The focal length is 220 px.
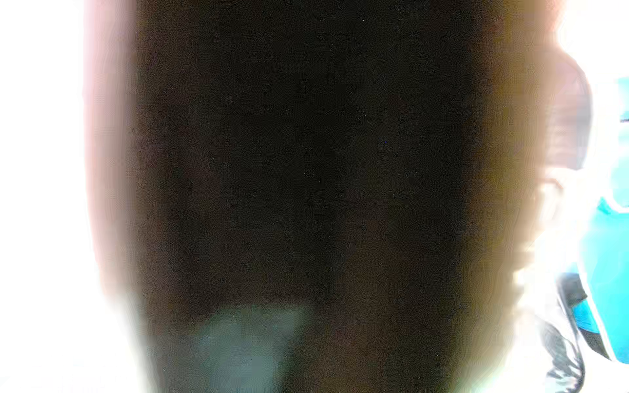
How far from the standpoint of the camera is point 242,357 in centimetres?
11.7

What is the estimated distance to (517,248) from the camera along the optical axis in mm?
102

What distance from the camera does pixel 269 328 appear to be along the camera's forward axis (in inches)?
3.05

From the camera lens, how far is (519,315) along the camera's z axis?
116 millimetres

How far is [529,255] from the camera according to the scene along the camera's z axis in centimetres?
10.5

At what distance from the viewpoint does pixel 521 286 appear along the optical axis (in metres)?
0.11

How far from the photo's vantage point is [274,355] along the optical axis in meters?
0.14

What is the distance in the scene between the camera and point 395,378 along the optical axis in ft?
0.19
